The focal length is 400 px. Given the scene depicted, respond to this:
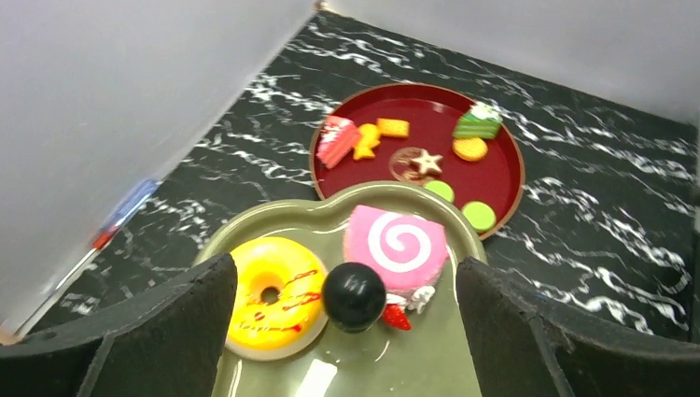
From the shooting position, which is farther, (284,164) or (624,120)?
(624,120)

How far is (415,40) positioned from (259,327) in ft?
2.254

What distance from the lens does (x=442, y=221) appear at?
0.262m

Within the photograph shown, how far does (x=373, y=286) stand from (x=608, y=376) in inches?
5.45

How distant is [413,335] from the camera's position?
0.752 feet

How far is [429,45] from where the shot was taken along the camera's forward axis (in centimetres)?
75.8

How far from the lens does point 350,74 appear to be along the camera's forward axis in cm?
71.3

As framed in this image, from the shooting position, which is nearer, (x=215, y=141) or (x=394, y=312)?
(x=394, y=312)

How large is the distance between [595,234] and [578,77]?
12.07 inches

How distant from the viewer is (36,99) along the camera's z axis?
0.421m

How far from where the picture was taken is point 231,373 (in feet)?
0.703

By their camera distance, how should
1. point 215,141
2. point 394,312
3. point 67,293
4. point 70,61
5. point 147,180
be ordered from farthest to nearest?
point 215,141 → point 147,180 → point 67,293 → point 70,61 → point 394,312

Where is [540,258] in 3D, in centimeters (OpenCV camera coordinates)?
(25.0, 7.8, 52.3)

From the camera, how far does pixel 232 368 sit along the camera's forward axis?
215mm

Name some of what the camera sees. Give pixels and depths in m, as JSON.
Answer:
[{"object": "black knob", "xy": [353, 296], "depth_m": 0.191}]

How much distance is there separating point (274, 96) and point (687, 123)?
2.243 feet

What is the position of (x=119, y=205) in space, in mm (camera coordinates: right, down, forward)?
(-319, 10, 557)

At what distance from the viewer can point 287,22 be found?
2.490 ft
